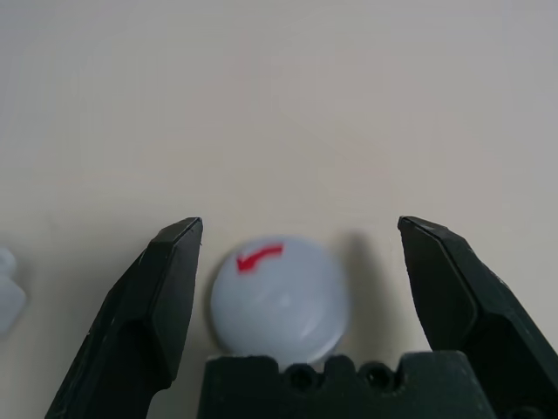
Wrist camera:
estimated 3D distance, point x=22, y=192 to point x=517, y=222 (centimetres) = 23
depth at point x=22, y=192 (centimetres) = 16
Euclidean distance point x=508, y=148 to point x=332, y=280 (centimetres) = 13
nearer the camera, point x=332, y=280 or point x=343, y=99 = point x=332, y=280
